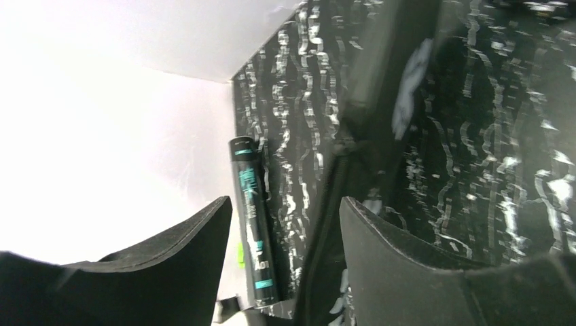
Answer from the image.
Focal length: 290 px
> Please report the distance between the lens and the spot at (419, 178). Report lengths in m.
About 0.395 m from the camera.
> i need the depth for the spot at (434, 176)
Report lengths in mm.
I'd estimate 379 mm.
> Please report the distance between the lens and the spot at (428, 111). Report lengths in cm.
Depth: 38.7 cm.
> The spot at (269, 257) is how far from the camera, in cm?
Depth: 65.5 cm.
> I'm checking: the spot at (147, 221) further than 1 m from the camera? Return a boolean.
false
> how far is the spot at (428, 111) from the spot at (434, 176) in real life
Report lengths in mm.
Looks like 87 mm.
